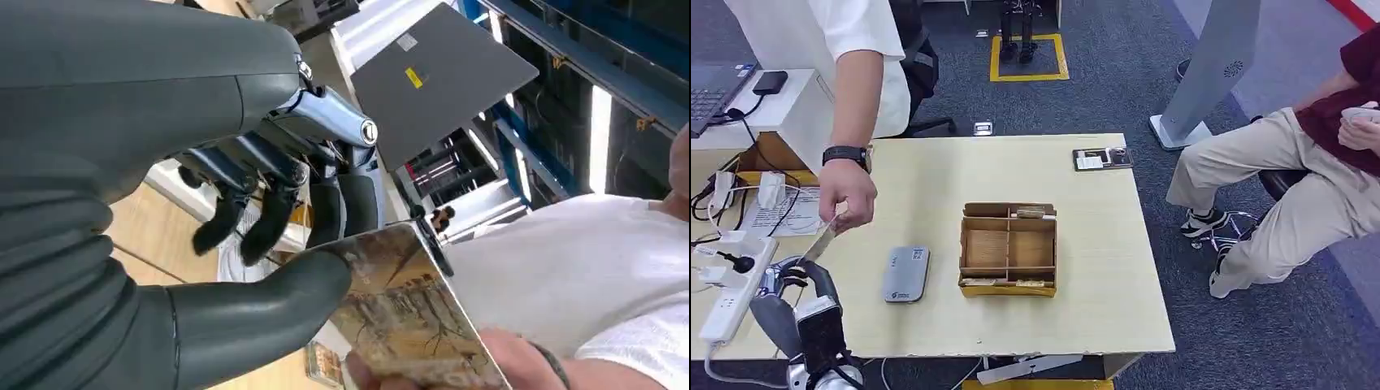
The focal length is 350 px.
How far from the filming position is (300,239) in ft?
1.94

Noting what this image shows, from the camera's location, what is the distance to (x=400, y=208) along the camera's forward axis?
0.54 metres

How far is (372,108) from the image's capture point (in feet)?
2.10
